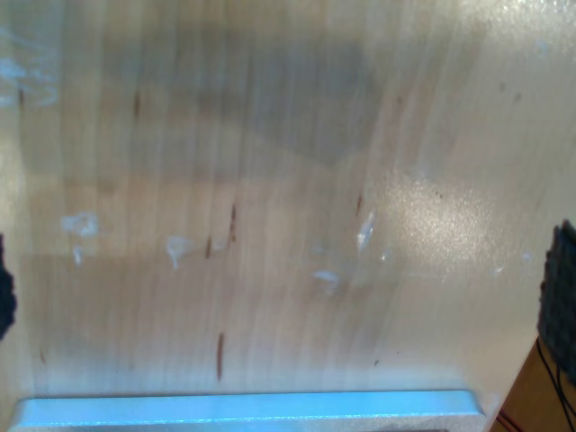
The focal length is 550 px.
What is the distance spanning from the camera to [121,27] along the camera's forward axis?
0.326 ft

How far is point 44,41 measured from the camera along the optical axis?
9.9 centimetres

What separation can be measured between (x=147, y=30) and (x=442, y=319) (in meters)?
0.10

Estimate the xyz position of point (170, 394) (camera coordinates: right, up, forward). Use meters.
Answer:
(-0.033, -0.049, 0.149)

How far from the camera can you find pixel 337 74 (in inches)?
4.29

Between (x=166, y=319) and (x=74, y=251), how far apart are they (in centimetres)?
2.8

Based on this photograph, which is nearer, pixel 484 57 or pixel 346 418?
pixel 484 57

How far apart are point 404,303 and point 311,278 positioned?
27 mm

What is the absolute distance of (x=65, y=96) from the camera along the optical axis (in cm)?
10.4

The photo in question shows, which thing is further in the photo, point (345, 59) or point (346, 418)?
point (346, 418)

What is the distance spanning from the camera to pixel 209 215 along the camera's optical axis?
0.12 m

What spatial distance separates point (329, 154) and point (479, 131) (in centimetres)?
3.3

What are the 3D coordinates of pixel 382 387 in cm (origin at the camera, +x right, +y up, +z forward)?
(2.5, -5.0, 15.9)

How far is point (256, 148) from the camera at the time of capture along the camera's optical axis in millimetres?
115

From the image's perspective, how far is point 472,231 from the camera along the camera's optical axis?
0.439ft

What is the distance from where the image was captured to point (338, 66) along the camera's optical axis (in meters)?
0.11

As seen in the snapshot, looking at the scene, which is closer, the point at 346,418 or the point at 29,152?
the point at 29,152

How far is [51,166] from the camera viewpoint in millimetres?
111

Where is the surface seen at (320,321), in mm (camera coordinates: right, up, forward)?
(7, -28, 143)
